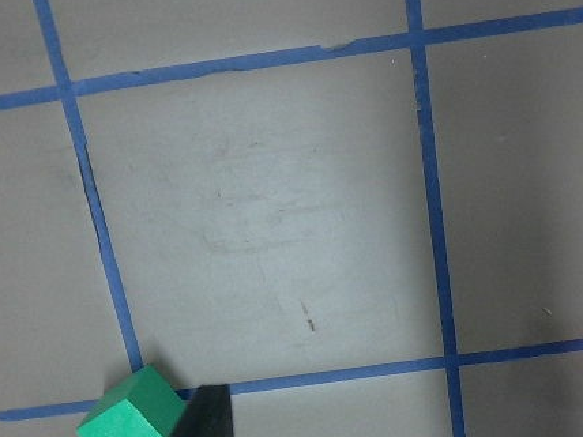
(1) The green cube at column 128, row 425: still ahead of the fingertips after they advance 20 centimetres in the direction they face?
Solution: Yep
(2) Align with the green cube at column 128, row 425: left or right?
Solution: left
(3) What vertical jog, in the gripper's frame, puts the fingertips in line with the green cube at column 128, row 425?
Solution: Down: 14.6 centimetres
